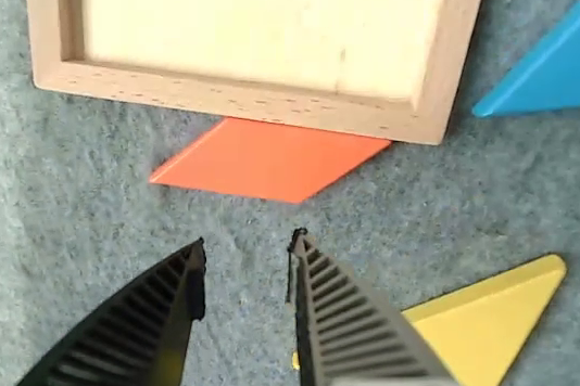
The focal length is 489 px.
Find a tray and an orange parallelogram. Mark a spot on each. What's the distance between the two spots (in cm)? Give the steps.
Tray: pixel (244, 102), depth ≈ 14.0 cm
Orange parallelogram: pixel (272, 160), depth ≈ 14.6 cm
Difference in the image plane ≈ 1.8 cm
Depth difference = 14.6 - 14.0 = 0.6 cm
Total distance = √(difference in the image plane² + depth difference²) = √(1.8² + 0.6²) = 1.9 cm
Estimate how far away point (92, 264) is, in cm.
18.3
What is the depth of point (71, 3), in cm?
13.9
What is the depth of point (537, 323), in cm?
16.4
